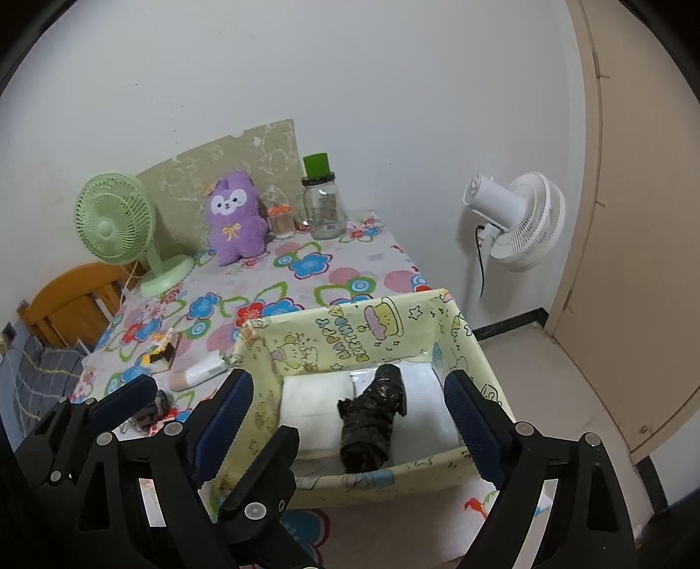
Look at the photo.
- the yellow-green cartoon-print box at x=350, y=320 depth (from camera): 25 centimeters
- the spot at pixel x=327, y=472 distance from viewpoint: 19 centimeters
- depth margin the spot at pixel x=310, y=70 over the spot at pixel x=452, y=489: 29 centimeters
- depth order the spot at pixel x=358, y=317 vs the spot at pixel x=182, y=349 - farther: the spot at pixel x=182, y=349
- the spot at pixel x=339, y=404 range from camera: 22 centimeters
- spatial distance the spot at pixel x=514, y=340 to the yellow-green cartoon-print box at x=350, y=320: 124 centimeters
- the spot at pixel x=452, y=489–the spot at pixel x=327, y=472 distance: 11 centimeters
